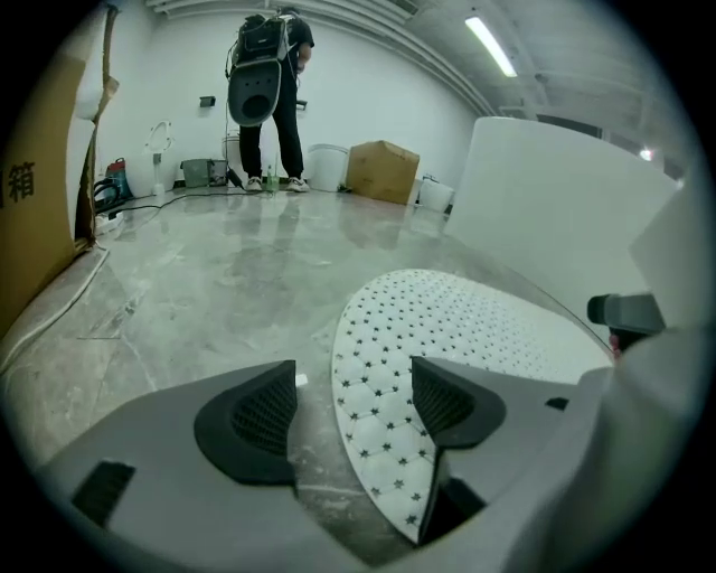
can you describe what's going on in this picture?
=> it's a fisheye view from low down in a white-walled room with a shiny grey floor, with two gripper fingers in the foreground. someone in dark clothes is standing near the far wall with gear on their back. there are cardboard boxes, white containers and cables around the edges of the room.
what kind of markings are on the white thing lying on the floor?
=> it's covered in small dark star-like marks, with faint lines running between some of them.
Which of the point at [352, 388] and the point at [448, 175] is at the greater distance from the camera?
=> point at [448, 175]
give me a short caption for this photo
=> gripper's view across a cluttered white room
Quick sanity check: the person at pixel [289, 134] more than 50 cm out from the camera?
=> yes
